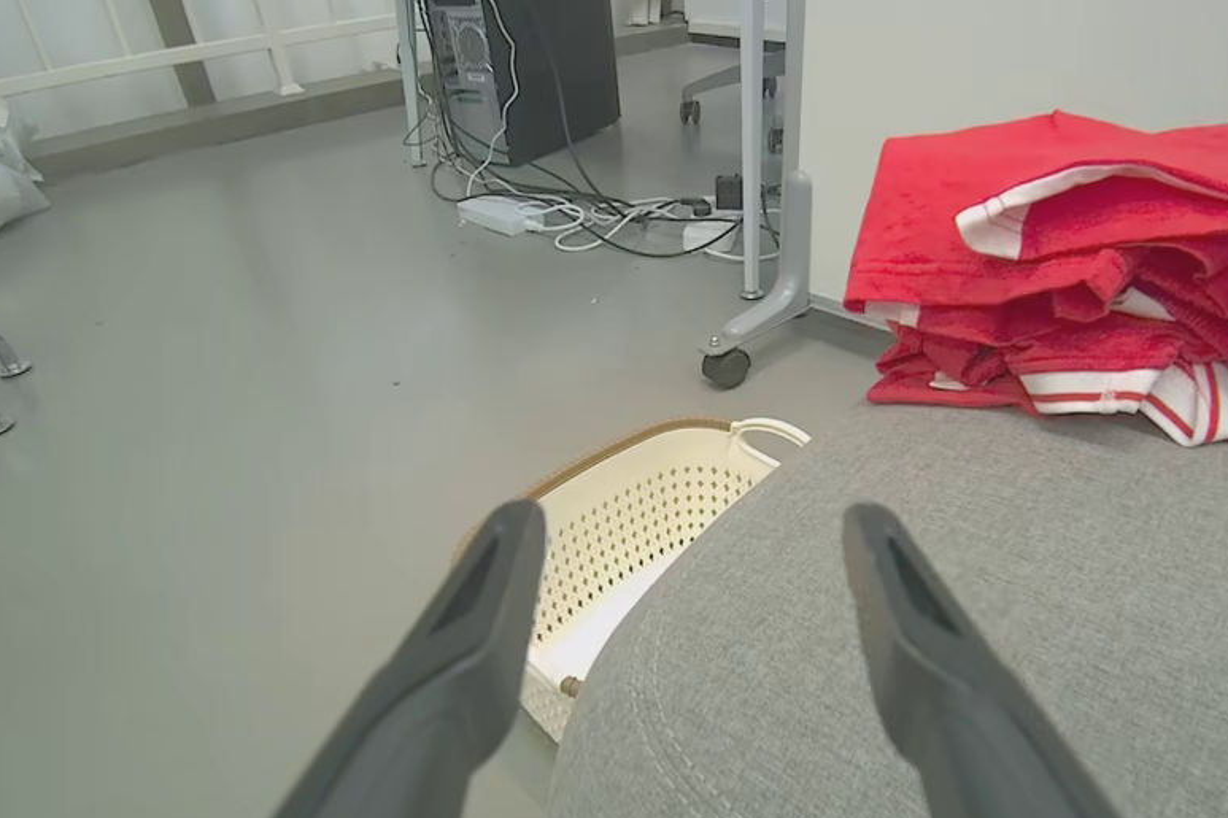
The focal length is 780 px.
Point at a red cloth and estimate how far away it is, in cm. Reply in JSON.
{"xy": [1166, 275], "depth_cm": 28.8}
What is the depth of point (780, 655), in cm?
25.6
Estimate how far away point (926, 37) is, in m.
0.835
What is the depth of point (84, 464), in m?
1.039
